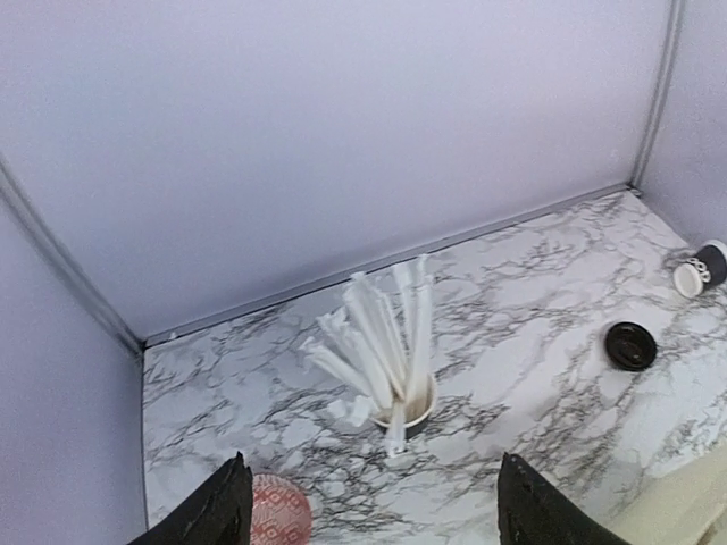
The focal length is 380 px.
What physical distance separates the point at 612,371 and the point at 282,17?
2.192 feet

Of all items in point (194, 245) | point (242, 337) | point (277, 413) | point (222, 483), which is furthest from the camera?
point (242, 337)

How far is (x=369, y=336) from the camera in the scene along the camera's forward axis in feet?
1.28

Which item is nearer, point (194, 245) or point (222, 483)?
point (222, 483)

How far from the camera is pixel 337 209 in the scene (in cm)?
62.0

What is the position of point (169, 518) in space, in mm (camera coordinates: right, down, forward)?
(-41, 49, 61)

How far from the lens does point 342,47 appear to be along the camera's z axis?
0.44 meters

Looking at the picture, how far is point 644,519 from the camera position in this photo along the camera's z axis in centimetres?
33.7

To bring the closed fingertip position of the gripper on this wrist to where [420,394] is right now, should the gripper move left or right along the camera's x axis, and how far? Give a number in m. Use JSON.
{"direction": "right", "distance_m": 0.055}

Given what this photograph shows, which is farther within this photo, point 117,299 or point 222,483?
point 117,299

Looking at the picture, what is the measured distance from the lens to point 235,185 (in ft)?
1.75

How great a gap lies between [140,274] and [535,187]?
764 millimetres

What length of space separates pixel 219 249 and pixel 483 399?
46.8 centimetres

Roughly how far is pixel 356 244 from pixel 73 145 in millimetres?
495

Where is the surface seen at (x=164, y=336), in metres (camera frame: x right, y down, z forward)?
(-0.399, 0.109, 0.664)

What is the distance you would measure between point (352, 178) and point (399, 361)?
309mm

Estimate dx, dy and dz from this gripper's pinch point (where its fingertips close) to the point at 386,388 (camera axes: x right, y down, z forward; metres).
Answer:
(0.016, 0.063, 0.306)

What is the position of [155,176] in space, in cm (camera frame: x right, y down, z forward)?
(-30.8, -14.8, 47.6)

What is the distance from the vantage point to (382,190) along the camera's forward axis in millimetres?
619

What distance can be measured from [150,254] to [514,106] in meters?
0.66

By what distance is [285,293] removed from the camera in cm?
68.1

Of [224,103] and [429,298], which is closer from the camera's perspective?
[429,298]

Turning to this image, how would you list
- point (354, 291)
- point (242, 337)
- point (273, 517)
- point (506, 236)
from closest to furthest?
point (354, 291)
point (273, 517)
point (242, 337)
point (506, 236)

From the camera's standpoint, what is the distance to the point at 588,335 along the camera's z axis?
53.5 cm

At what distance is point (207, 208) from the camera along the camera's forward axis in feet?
1.77

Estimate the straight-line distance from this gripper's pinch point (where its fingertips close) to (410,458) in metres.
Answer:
0.41

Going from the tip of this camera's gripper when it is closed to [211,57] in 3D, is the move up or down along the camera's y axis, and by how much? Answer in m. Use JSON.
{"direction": "up", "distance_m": 0.332}
